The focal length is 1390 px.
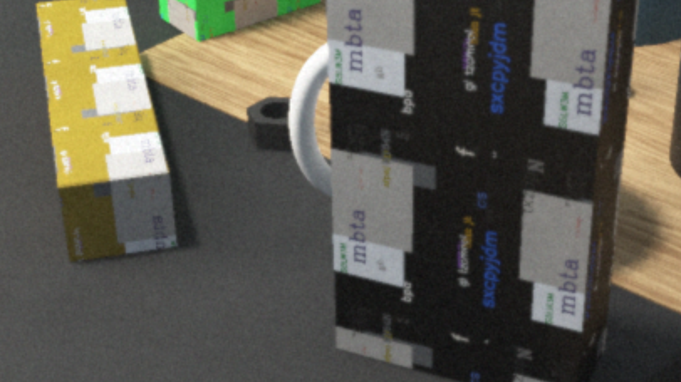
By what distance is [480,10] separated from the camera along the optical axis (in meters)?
0.419

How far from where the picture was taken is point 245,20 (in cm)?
74.7

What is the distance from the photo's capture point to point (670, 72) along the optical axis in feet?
2.278

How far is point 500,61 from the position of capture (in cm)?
42.4

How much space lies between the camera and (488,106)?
434 millimetres

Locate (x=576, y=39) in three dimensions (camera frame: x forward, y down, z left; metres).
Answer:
(0.410, -0.045, -0.070)

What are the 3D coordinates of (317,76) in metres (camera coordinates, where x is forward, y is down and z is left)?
(0.524, -0.043, 0.009)

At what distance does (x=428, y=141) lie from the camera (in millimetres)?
451

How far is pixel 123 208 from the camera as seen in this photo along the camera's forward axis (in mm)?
559

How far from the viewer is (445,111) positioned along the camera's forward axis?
1.451ft

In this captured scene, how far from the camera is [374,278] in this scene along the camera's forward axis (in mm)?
490
